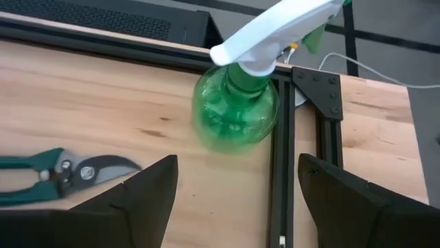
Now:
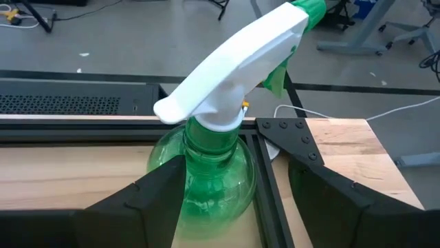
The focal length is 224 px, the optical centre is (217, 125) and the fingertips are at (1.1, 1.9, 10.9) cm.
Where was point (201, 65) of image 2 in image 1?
[250, 24]
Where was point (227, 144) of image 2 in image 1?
[258, 86]
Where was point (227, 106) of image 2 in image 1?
[264, 57]
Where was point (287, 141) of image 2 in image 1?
[315, 93]
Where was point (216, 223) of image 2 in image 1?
[239, 144]
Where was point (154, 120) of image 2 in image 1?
[202, 52]
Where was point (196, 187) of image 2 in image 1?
[228, 113]
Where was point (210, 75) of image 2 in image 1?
[254, 34]
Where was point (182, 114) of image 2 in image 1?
[228, 60]
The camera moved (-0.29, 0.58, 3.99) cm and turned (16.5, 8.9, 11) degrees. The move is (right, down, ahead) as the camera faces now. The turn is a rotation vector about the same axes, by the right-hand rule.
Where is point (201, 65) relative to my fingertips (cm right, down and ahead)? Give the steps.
Same point in image 1: (250, 24)
Lens distortion: small
Without the rotation = (250, 24) rotated by (-16.5, -8.9, -11) degrees = (201, 94)
Parallax in y = 94 - 65 = 29 px
Pixels from centre = 94 - 125 = -31 px
Depth = (focal length × move down - pixels from centre × move ahead) / parallax = (224 × 0.58 - (-31) × 3.99) / 29 = (129.92 - (-123.69)) / 29 = 253.61 / 29 = 8.7 cm
Right of the camera = (x - centre x) × depth / focal length = (201 - 217) × 8.7 / 224 = -0.6 cm
Down from the camera = (y - centre y) × depth / focal length = (65 - 125) × 8.7 / 224 = -2.3 cm
From the fingertips = (right, down, depth) - fingertips = (-0.6, -2.3, 8.7) - (1.1, 1.9, 10.9) = (-1.7, -4.2, -2.2) cm
Would closing now pinch that exact spot? no
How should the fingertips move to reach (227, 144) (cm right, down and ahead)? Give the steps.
Same point in image 1: (258, 86)
Lens distortion: small
Without the rotation = (258, 86) rotated by (-16.5, -8.9, -11) degrees = (221, 147)
Parallax in x = 221 - 227 = -6 px, too small to triangulate
Depth by eye ≈ 12.6 cm
Right of the camera = (x - centre x) × depth / focal length = (227 - 217) × 12.6 / 224 = 0.6 cm
Down from the camera = (y - centre y) × depth / focal length = (144 - 125) × 12.6 / 224 = 1.1 cm
From the fingertips = (right, down, depth) - fingertips = (0.6, 1.1, 12.6) - (1.1, 1.9, 10.9) = (-0.5, -0.8, 1.7) cm
Would closing now pinch that exact spot? no
